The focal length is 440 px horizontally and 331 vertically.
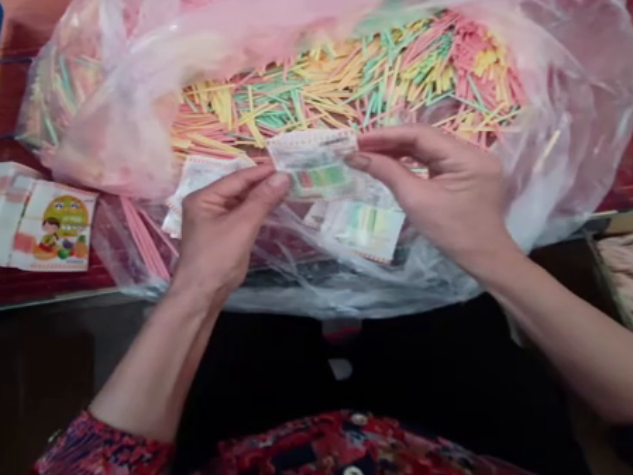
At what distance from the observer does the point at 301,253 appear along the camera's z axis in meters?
0.420

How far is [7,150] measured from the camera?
0.444 meters

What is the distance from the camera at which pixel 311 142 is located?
0.285m

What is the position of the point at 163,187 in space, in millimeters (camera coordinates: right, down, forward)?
(-146, -61, 408)

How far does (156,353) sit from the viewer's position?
31.5 centimetres

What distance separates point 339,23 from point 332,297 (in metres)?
0.363

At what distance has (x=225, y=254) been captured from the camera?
313mm

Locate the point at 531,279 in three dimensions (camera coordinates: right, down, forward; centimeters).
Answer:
(12.6, 2.9, 30.0)

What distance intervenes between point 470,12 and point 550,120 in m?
0.175

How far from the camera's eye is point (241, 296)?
44.6cm

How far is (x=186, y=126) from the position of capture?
0.430 meters

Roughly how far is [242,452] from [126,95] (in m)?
0.385

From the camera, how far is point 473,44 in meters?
0.462

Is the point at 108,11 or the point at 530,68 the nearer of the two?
the point at 108,11

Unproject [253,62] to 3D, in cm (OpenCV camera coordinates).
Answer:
(-6.4, -23.9, 41.4)

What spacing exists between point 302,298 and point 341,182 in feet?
0.528

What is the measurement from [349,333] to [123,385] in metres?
0.352

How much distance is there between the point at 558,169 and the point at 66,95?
0.494 m

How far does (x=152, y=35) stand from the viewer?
320 mm
